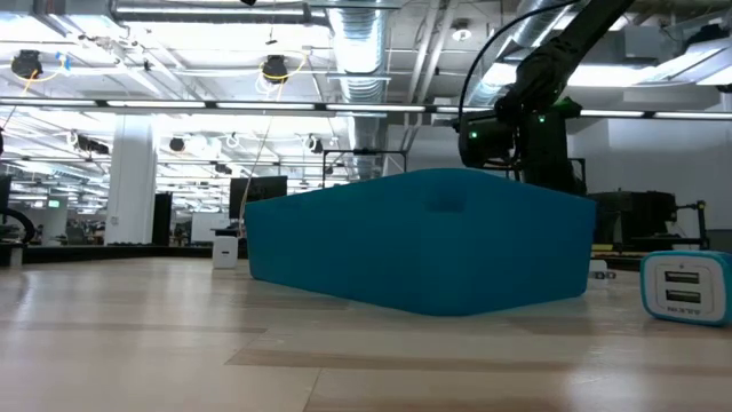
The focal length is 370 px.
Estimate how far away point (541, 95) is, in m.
0.465
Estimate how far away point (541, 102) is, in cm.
48.6
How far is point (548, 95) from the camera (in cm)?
46.8
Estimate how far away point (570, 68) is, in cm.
45.5
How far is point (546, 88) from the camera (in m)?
0.455
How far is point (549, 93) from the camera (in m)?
0.462
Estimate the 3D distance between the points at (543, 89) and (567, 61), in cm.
4.1
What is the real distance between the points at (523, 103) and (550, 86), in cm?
5.6
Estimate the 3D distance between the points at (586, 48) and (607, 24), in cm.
3.6
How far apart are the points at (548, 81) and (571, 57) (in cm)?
3.6
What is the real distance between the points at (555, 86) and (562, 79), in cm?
1.5
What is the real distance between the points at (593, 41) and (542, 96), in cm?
9.5
